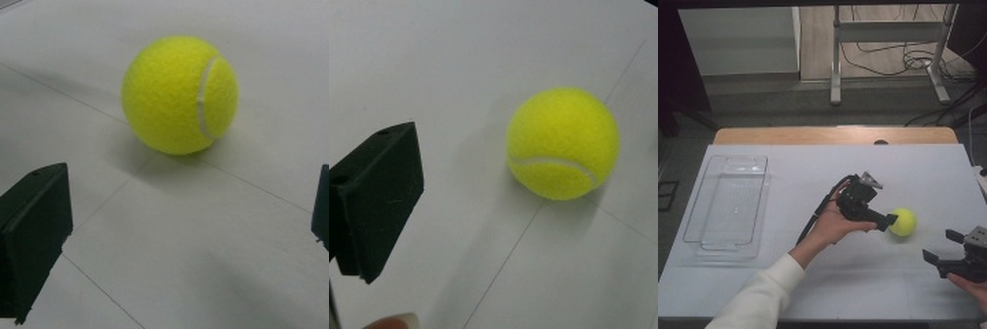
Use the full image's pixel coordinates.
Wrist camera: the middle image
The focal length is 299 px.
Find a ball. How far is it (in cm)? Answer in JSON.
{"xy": [562, 143], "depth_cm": 14.9}
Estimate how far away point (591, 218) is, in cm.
19.8
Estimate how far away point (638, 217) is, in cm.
20.5
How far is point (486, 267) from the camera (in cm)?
17.1
